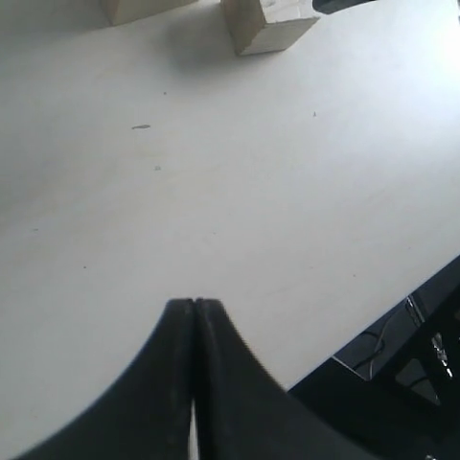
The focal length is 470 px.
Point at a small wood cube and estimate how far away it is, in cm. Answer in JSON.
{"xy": [264, 26], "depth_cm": 34.0}
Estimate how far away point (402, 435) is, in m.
0.469
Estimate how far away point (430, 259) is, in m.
0.402
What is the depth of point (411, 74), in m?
0.436
